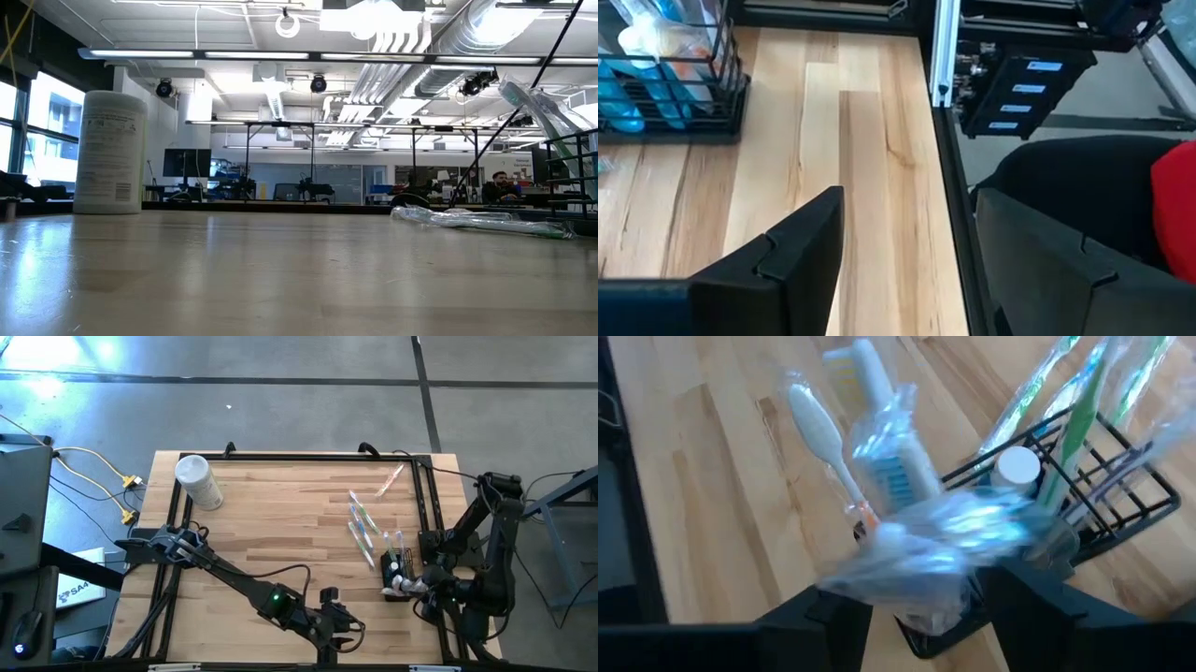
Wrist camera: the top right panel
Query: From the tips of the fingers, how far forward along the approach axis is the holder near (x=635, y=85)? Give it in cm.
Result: 17.1
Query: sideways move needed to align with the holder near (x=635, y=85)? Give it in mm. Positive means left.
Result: 188
